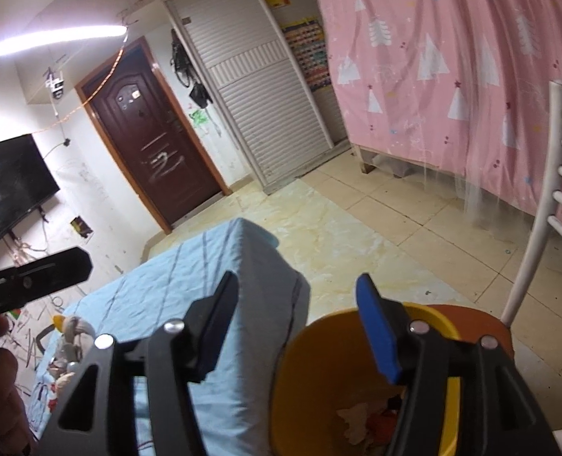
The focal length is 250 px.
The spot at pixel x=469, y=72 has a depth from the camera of 63.1 cm.
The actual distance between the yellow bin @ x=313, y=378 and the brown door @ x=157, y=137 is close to 272.7 cm.
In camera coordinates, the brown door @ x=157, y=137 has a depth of 235.3 cm.
